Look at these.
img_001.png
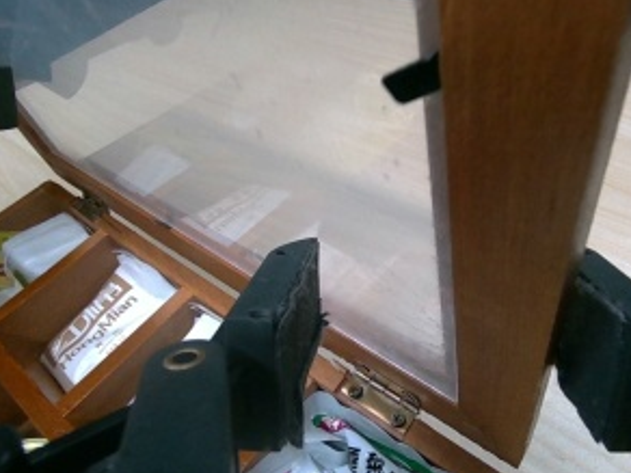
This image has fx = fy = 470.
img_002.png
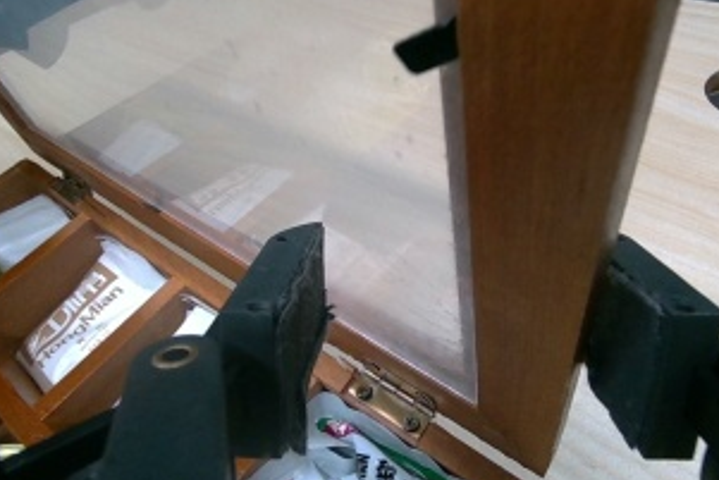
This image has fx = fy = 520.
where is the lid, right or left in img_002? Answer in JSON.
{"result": "left"}
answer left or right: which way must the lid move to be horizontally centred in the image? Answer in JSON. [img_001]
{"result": "right"}
